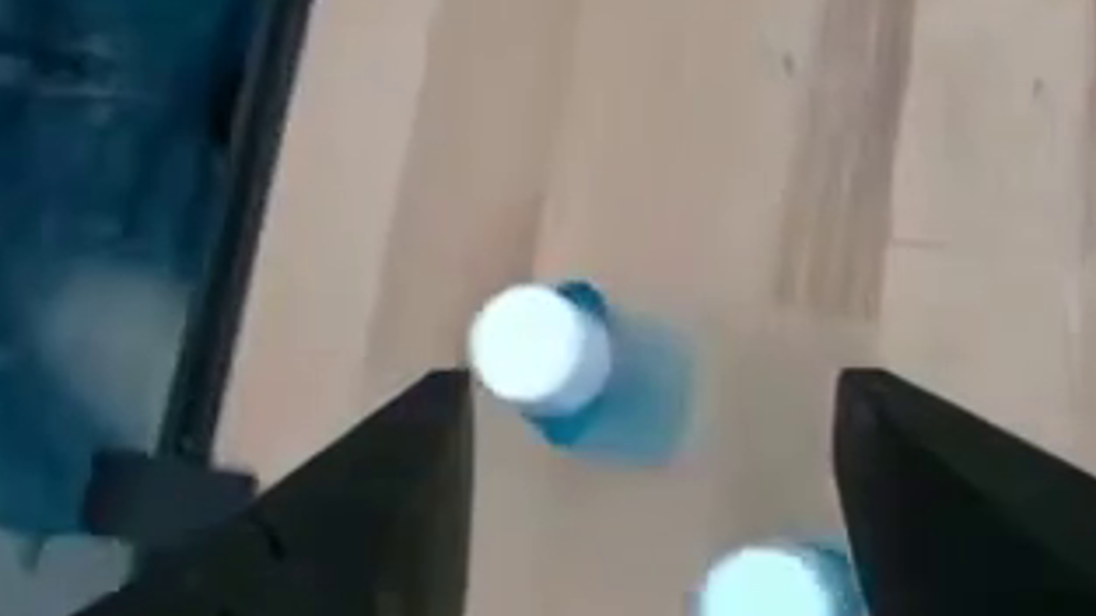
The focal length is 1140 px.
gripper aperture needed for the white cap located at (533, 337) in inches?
approx. 1.1 inches
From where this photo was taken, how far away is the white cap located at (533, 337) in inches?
approx. 8.7 inches
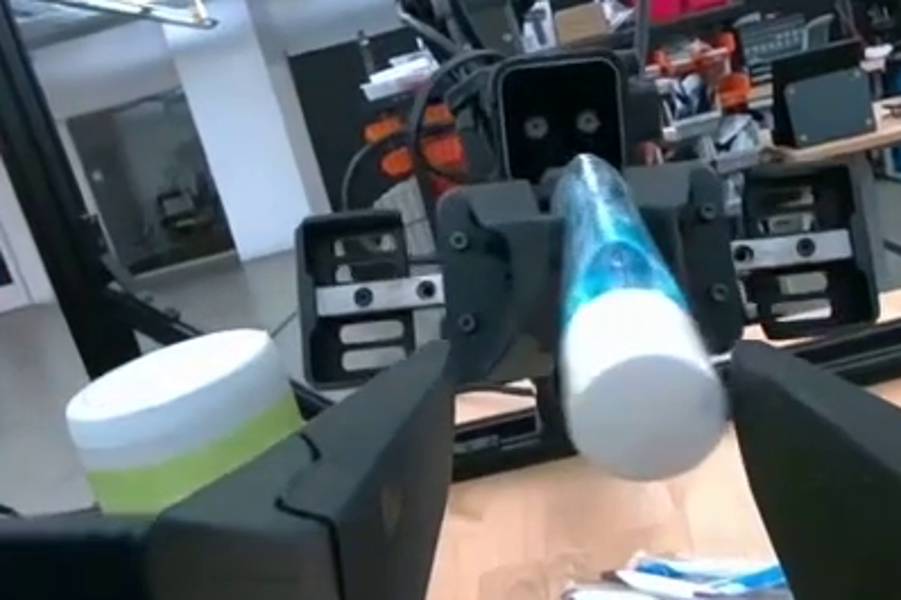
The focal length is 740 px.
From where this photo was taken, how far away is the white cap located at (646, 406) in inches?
approx. 3.9 inches
